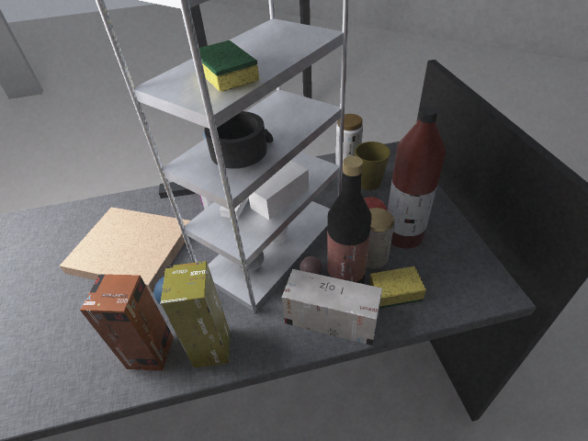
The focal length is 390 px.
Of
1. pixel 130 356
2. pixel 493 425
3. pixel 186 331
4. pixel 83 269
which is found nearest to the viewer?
pixel 186 331

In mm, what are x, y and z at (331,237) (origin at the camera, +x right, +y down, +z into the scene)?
(66, 30, 695)

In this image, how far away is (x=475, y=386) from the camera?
1.11 meters

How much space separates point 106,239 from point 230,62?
0.57 m

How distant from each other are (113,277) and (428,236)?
64.9 cm

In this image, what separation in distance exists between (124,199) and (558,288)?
1.01m

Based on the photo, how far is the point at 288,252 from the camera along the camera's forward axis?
853 millimetres

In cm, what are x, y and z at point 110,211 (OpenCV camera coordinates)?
(-45.1, -2.1, 96.5)

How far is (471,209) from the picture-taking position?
37.66 inches

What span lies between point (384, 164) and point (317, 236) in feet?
0.82

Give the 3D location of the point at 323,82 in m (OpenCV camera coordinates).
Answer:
(0.215, -0.995, 2.822)

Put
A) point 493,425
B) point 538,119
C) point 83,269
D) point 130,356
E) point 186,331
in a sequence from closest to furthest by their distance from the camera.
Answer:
point 186,331 < point 130,356 < point 83,269 < point 493,425 < point 538,119

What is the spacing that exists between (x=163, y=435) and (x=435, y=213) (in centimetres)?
102.6

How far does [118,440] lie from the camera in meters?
1.19

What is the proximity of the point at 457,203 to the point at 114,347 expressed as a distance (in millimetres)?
847

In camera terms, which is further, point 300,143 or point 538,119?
point 538,119

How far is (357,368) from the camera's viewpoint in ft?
4.29

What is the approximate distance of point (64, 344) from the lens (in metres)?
0.74

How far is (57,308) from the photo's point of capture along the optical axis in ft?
2.64

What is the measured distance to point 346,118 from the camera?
3.302ft

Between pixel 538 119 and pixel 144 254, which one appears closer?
pixel 144 254

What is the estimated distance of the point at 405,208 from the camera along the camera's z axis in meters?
0.79
